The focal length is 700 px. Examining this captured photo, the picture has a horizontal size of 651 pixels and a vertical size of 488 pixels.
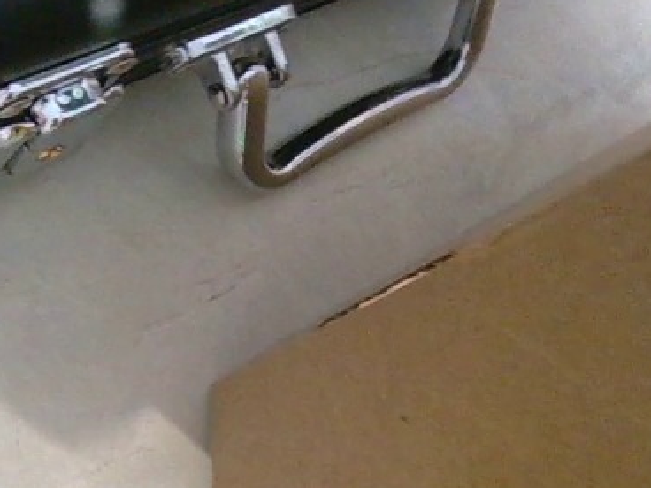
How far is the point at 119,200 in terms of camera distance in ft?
0.530

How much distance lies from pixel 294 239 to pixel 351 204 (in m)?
0.023

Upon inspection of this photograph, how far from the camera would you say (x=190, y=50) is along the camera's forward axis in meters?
0.141

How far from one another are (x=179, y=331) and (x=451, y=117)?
12.2 centimetres

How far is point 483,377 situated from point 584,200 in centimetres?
2.7

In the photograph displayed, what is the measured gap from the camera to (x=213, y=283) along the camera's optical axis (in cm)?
17.3

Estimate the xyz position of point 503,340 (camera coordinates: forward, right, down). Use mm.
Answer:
(96, 24, 13)

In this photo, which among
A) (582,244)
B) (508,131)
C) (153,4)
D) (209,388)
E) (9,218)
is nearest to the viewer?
(582,244)

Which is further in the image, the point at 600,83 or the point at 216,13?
the point at 600,83

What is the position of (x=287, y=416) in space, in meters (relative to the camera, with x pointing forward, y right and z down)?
(0.137, -0.008, 0.035)

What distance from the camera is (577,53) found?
28.7 centimetres

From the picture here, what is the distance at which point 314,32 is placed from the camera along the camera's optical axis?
20.6 centimetres

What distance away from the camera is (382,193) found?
0.213m

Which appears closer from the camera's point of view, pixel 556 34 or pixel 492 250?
pixel 492 250

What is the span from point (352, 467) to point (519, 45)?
0.194 metres

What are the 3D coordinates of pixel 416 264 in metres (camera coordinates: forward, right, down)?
(0.217, 0.027, 0.007)

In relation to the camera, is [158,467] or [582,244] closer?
[582,244]

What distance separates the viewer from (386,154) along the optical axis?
0.711 feet

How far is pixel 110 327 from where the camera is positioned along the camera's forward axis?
6.08 inches

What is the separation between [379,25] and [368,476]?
15.1cm

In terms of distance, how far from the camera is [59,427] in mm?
143

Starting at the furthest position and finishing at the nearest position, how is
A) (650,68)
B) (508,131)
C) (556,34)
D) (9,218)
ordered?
(650,68)
(556,34)
(508,131)
(9,218)

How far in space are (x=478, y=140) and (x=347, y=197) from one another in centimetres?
6.3
